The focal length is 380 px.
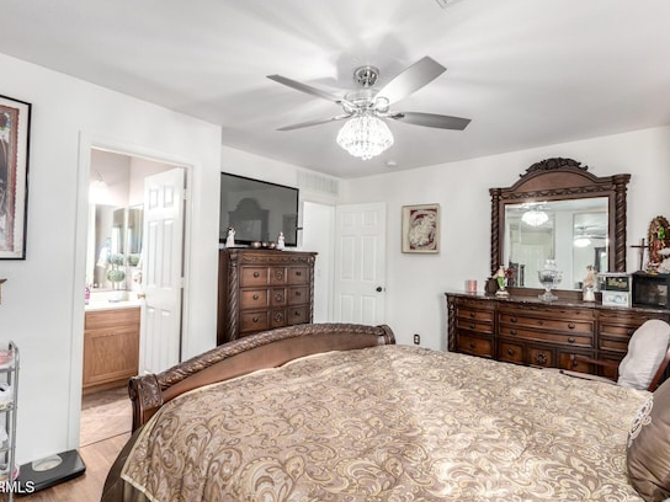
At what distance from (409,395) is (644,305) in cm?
262

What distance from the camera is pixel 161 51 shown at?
2.20 meters

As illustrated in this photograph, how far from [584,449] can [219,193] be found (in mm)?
3238

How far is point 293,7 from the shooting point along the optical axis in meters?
1.79

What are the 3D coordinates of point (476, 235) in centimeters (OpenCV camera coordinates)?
(161, -18, 430)

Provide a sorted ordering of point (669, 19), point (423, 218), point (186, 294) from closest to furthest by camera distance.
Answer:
point (669, 19)
point (186, 294)
point (423, 218)

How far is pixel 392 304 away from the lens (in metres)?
4.97

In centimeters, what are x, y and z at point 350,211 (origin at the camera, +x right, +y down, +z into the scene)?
(22, -56, 531)

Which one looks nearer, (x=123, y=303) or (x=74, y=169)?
(x=74, y=169)

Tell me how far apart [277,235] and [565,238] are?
3.08 metres

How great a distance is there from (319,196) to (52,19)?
3.49 m

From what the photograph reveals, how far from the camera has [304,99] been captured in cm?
280

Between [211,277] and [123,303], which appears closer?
[211,277]

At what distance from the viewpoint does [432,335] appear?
179 inches

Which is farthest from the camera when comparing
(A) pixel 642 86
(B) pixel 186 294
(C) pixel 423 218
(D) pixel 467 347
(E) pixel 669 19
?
(C) pixel 423 218

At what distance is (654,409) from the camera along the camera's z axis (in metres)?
1.08

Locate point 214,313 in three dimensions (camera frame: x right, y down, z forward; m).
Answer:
(-1.07, 0.56, 3.44)

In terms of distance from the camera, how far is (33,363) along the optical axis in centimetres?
241

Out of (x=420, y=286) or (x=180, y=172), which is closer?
(x=180, y=172)

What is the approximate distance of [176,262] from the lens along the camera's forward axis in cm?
330

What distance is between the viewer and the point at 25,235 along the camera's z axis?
236 centimetres

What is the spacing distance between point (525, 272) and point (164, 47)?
372 cm

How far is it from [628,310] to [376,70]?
2695 millimetres
